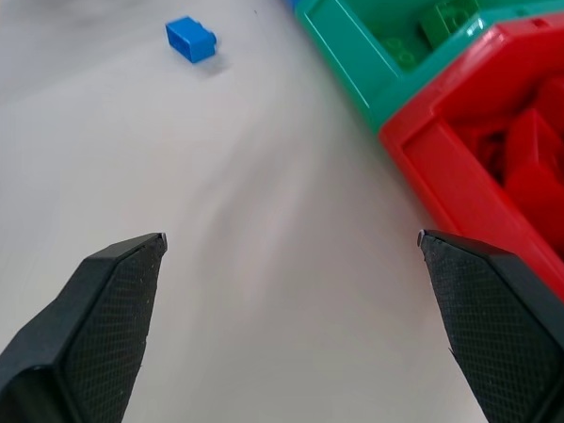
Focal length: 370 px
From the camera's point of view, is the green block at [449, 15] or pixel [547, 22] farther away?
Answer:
green block at [449, 15]
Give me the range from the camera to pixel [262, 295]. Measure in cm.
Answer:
17.5
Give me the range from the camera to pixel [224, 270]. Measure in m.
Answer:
0.182
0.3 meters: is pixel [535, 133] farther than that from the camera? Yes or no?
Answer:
no
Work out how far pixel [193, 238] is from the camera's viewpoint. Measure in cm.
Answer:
19.2
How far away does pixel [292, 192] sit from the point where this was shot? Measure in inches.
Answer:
8.3
